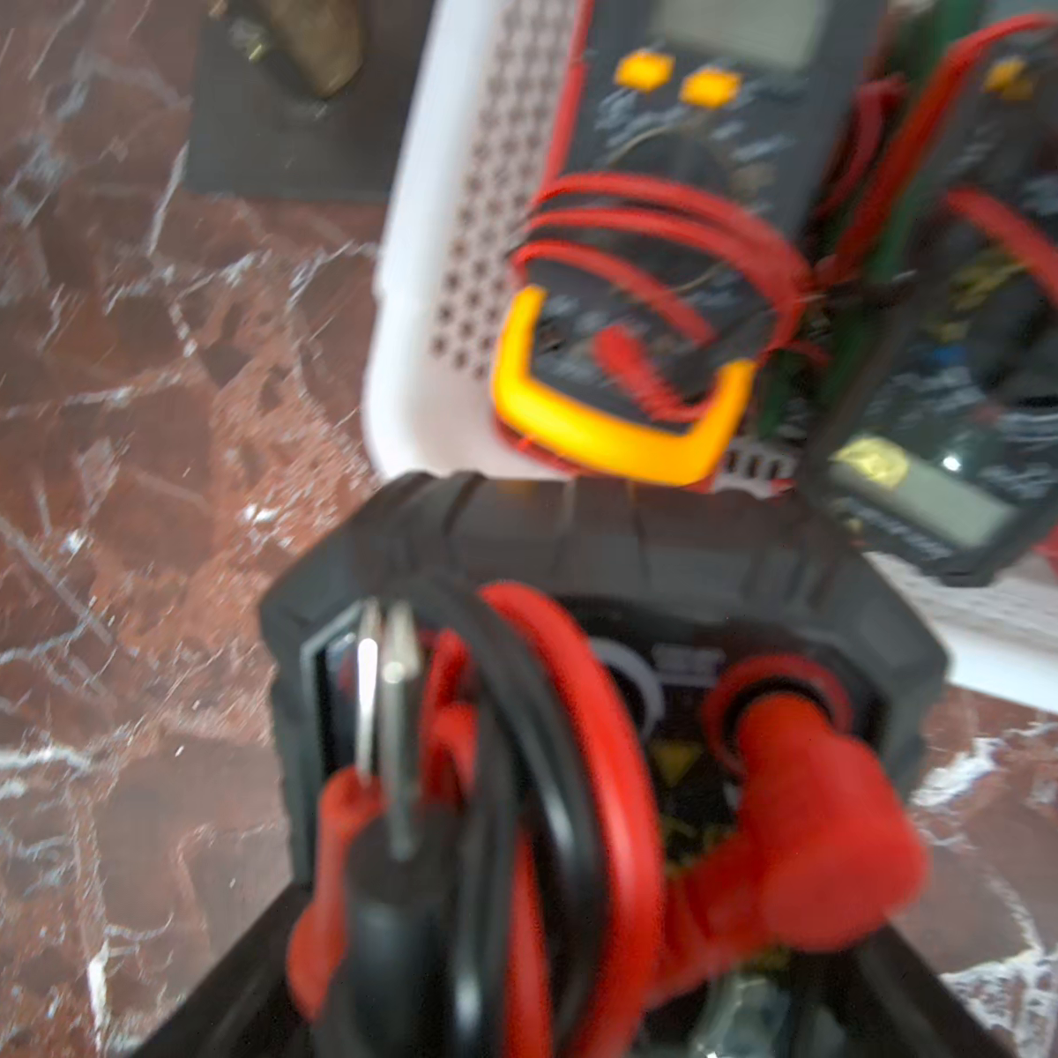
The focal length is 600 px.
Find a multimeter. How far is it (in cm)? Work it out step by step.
Pixel: (707, 93)
Opposite edges: (545, 183), (801, 253)
Size in the image = sqrt((801 - 545)**2 + (253 - 183)**2) = 265 px
Physical size ~ 6.4 cm
Depth = focal length * physical size / size in the image = 600 * 6.4 / 265 = 14.5 cm
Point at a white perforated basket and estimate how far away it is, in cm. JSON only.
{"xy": [1042, 655], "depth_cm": 16.4}
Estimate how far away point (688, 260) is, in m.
0.145
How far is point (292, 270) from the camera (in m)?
0.310
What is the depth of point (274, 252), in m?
0.311
